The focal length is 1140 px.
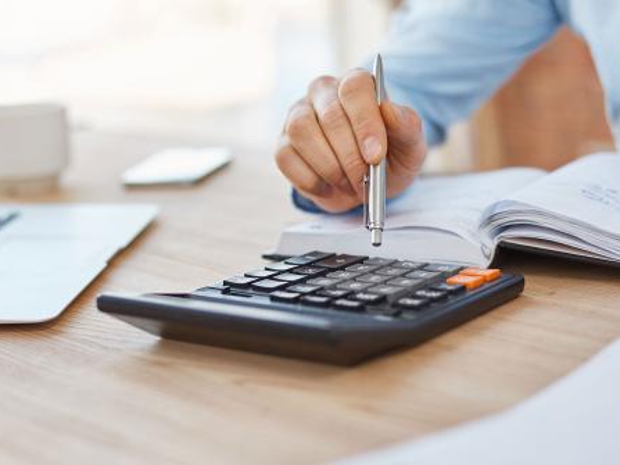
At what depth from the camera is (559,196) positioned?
0.90 m

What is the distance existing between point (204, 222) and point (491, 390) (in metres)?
0.55

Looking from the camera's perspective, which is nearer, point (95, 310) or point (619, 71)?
point (95, 310)

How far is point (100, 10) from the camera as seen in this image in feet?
9.78

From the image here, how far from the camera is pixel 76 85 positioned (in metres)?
3.05

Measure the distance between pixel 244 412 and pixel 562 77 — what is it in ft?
8.02

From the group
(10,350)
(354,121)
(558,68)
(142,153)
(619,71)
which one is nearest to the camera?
(10,350)

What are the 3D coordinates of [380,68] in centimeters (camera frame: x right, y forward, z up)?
(6, 92, 13)

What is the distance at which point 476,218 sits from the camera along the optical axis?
3.03 ft

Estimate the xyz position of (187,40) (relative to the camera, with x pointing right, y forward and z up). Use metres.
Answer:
(-0.33, 3.10, 0.52)

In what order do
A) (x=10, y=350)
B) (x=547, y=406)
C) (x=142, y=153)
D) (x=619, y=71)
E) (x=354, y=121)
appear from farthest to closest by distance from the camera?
1. (x=142, y=153)
2. (x=619, y=71)
3. (x=354, y=121)
4. (x=10, y=350)
5. (x=547, y=406)

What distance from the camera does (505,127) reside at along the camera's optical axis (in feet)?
10.2

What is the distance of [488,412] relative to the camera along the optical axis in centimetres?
61

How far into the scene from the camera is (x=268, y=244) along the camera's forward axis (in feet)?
3.38

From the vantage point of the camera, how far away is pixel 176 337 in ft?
2.46

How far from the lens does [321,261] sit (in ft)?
2.74

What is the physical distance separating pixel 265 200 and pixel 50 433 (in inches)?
25.1

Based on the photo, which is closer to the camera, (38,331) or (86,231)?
(38,331)

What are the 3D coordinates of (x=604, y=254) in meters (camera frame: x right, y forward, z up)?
(0.22, 0.85, -0.02)

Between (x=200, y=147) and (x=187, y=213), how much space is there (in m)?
0.41

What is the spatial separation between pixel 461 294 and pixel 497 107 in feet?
7.92

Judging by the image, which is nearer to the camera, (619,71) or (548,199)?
(548,199)

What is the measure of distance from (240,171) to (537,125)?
5.79ft
